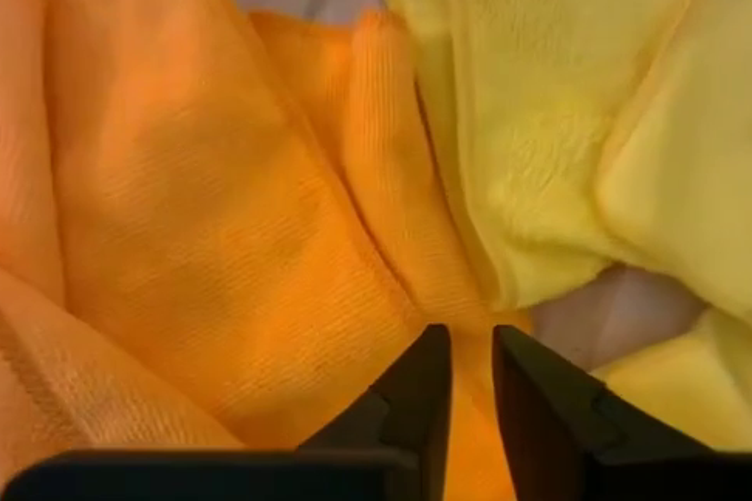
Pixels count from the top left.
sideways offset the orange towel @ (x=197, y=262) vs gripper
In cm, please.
I need to move sideways to line up with the orange towel @ (x=197, y=262), and the move is 8.4 cm left.
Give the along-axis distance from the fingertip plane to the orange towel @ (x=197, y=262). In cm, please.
Along where the gripper points, the separation between its tips and the orange towel @ (x=197, y=262) is 5.4 cm.
